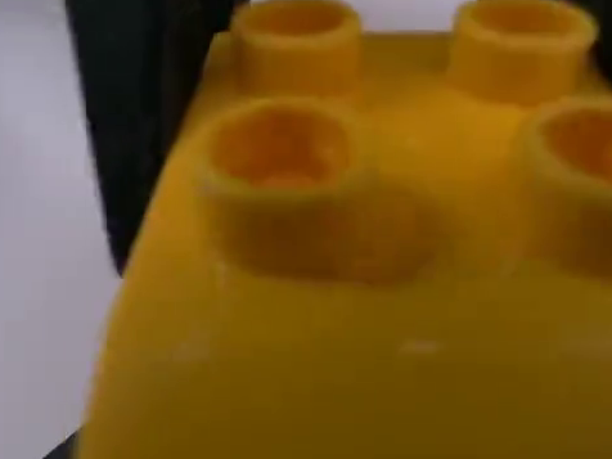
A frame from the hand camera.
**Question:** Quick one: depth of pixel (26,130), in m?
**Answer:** Depth: 0.181 meters.

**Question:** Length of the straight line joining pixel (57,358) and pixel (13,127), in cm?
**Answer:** Around 10.7 centimeters.

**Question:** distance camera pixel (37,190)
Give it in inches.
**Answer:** I'd say 6.2 inches.

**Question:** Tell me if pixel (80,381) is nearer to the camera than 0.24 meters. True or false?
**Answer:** True.

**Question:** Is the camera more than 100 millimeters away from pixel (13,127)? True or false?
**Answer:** True.

